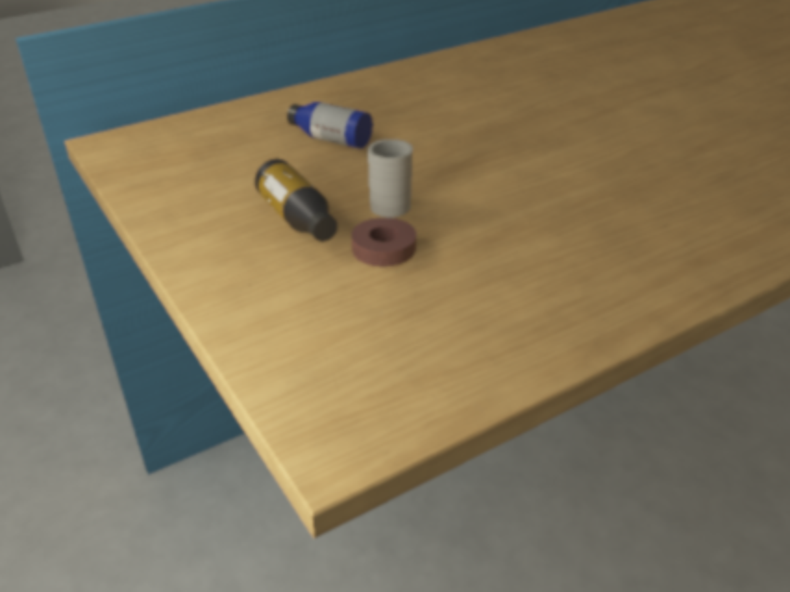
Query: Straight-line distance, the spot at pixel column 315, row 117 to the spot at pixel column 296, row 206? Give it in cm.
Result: about 25 cm
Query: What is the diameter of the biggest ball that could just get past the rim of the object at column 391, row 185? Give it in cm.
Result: about 4 cm
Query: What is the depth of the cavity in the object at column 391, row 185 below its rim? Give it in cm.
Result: about 7 cm
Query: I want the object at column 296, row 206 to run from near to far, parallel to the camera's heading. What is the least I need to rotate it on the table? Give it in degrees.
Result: about 31 deg
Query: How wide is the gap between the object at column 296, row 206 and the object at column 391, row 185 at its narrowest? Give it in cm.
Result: about 6 cm
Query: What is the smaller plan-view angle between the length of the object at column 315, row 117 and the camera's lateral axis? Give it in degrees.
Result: about 30 deg
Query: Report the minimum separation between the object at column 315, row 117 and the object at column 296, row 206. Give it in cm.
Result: about 12 cm
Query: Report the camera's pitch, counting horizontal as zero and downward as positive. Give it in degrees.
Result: about 36 deg
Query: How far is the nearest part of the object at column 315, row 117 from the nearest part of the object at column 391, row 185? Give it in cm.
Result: about 12 cm
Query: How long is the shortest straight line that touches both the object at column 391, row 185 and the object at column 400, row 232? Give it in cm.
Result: about 3 cm
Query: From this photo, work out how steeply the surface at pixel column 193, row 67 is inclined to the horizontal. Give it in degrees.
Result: about 90 deg
